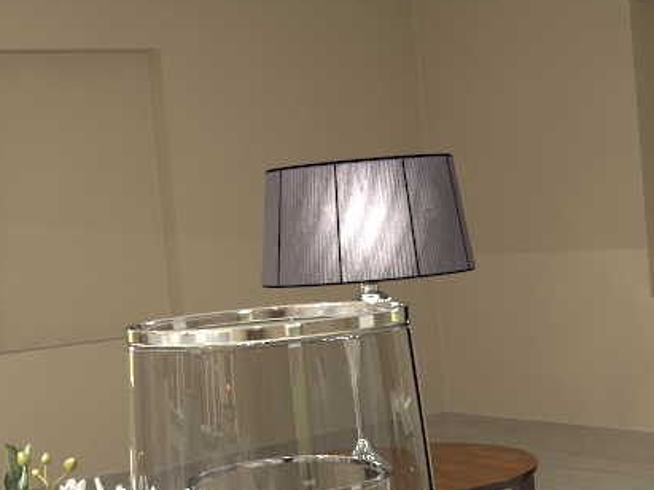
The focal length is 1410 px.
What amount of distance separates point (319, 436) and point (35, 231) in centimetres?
550

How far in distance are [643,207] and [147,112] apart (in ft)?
7.71

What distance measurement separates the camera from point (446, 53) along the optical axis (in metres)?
7.32

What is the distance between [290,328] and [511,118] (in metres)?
6.01

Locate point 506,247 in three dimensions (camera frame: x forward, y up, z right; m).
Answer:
(7.05, -0.01, 0.89)

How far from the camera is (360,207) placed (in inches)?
114

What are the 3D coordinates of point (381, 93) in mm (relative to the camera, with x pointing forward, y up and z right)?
(7359, 788, 279)

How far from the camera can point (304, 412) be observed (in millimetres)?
1051

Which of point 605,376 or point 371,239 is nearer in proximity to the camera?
point 371,239

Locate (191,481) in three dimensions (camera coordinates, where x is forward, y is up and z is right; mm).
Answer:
(1062, -179, -103)

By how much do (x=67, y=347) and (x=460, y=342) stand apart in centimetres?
217

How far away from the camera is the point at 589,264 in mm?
6599

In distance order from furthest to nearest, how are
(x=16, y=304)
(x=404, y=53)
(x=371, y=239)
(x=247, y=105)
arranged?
(x=404, y=53), (x=247, y=105), (x=16, y=304), (x=371, y=239)

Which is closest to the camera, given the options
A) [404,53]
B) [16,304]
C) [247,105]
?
[16,304]

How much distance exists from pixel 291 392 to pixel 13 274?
5449 millimetres

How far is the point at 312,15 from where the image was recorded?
23.4ft

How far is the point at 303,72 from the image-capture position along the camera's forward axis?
23.3ft

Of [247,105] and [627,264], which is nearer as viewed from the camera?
[627,264]

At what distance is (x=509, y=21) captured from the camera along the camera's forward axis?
6.91m

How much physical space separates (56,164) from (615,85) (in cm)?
256

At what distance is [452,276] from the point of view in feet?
24.3

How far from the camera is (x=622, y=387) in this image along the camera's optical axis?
21.3 ft

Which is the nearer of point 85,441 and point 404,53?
point 85,441
